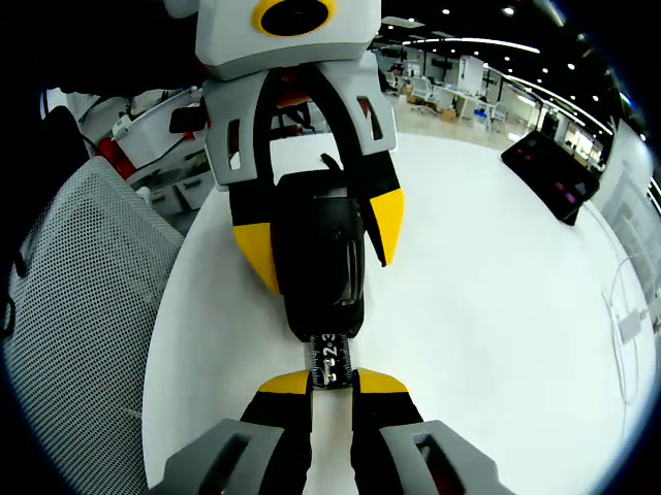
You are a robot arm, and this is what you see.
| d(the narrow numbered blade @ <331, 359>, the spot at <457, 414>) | 9.6 centimeters |
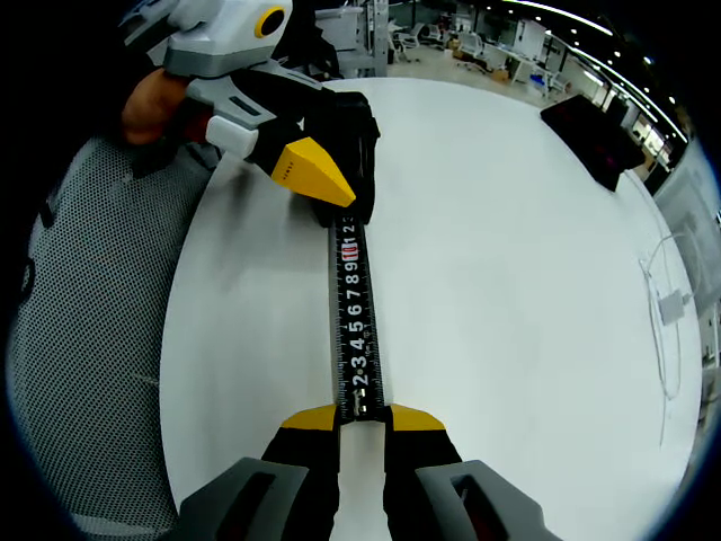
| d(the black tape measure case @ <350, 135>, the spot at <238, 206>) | 12.8 centimeters |
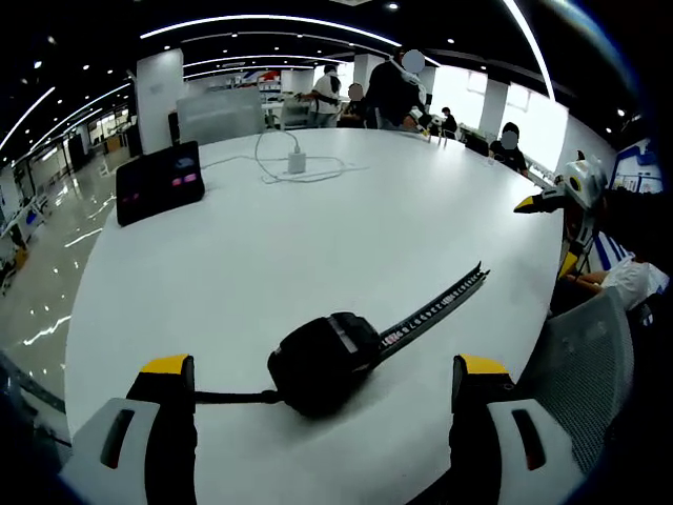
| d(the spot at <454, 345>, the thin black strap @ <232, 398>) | 24.7 centimeters |
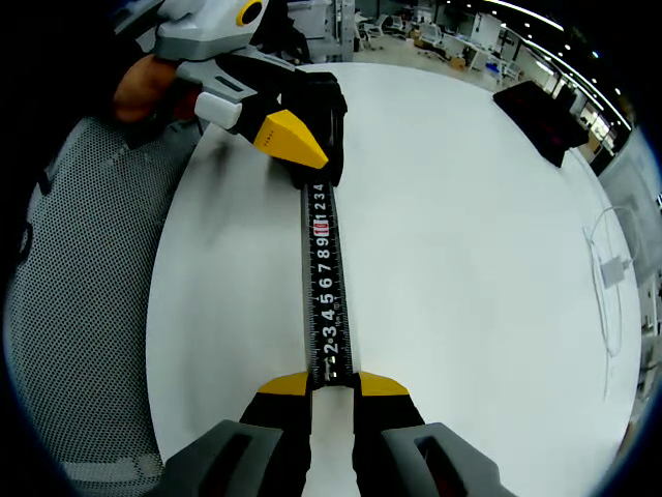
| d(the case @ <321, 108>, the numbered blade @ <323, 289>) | 13.2 centimeters |
